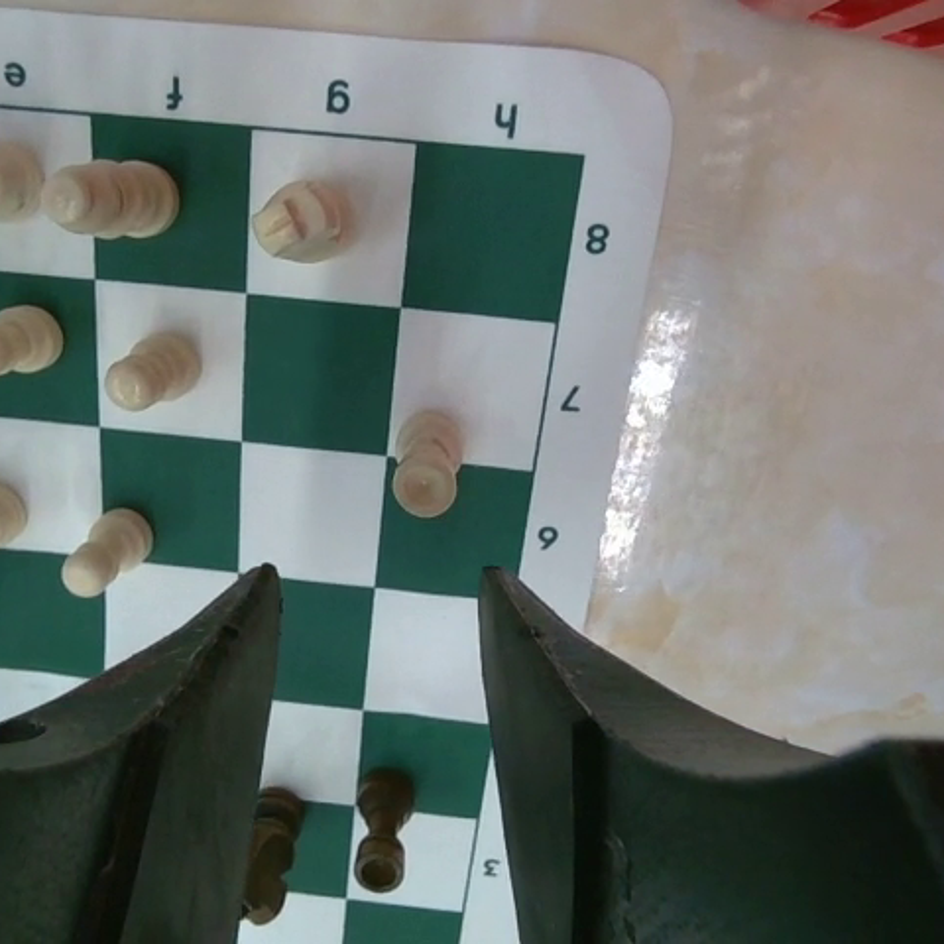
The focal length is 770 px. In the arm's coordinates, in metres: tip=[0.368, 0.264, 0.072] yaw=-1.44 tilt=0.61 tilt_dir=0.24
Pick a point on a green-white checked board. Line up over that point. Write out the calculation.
Green-white checked board: at (502, 172)
Where the gripper would land: (397, 504)
Error right in the image ≈ 0.024 m
Error up in the image ≈ 0.080 m
Image right, in the arm's axes = (cos(yaw), sin(yaw)) = (cos(-1.44), sin(-1.44)) = (0.130, -0.991)
Image up, in the arm's axes = (-sin(yaw), cos(yaw)) = (0.991, 0.130)
Move = error right × image right + error up × image up = 0.024 × (0.130, -0.991) + 0.080 × (0.991, 0.130) = (0.082, -0.013) m
Target = tip + move = (0.368, 0.264) + (0.082, -0.013) = (0.450, 0.251) m
Distance to move = √(0.082² + (-0.013)²) = 0.083 m
Already lined up (within 0.02 m)? 0.083 ≥ 0.02, so no
